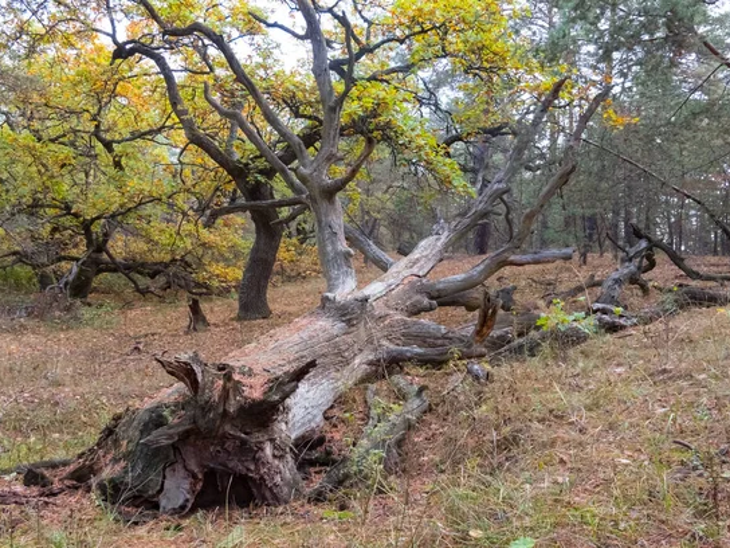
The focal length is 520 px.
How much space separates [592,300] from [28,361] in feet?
33.3

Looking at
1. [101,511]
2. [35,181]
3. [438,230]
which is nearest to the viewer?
[101,511]

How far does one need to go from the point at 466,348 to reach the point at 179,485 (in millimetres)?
3656

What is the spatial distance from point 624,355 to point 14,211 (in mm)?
10435

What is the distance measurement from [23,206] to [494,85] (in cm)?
1165

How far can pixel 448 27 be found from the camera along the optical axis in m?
8.99

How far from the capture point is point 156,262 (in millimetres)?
16594

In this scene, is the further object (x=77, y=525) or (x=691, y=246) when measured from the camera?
(x=691, y=246)

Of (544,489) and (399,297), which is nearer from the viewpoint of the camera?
(544,489)

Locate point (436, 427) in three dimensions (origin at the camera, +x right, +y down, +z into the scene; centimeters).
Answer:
(60, 129, 439)

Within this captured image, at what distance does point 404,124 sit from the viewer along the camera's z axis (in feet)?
27.7

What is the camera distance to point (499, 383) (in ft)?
15.7

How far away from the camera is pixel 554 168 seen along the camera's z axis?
700 inches

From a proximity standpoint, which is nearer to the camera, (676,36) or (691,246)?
(676,36)

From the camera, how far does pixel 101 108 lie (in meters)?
12.4

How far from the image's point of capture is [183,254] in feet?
52.4

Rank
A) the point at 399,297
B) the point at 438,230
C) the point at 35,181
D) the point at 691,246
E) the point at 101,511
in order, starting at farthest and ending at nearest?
the point at 691,246 > the point at 35,181 > the point at 438,230 > the point at 399,297 > the point at 101,511

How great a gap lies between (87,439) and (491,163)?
21404 mm

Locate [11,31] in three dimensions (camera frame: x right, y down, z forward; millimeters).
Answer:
(-6204, -4250, 9164)

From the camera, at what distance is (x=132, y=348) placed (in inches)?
392

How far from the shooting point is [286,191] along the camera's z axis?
15.5m

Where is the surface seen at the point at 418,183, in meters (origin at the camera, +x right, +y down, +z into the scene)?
(1.14, -1.95, 11.23)

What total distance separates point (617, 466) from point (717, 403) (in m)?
1.12
